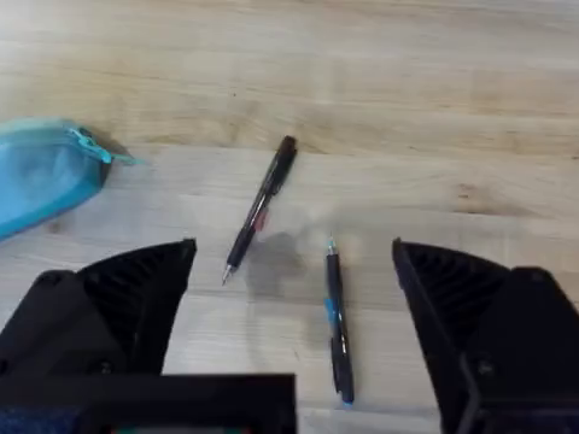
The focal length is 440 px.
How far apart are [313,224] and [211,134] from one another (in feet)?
0.414

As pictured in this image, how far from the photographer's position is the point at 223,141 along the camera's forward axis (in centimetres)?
40.9

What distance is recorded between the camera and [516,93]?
0.401 m

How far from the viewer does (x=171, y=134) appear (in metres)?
0.412

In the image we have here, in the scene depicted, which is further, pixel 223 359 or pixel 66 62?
pixel 66 62

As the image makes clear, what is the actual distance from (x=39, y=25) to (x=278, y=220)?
0.983 ft

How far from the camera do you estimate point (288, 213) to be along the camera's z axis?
15.82 inches

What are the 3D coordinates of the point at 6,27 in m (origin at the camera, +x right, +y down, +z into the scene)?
(-0.275, -0.185, 0.426)

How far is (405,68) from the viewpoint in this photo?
407 mm

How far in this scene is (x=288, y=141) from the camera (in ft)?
1.301

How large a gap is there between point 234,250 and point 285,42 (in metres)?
0.200

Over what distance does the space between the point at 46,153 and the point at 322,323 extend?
0.266 m

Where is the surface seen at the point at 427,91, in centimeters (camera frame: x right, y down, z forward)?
(12.7, -11.6, 40.5)

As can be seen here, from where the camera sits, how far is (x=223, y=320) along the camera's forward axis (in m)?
0.398

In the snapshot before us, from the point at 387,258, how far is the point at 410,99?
14.8cm

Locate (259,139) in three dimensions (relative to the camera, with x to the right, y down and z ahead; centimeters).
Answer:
(-2.7, -7.2, 40.8)

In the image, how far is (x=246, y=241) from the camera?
39.3 centimetres

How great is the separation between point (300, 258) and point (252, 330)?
7.7 cm

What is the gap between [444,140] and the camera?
40.1cm
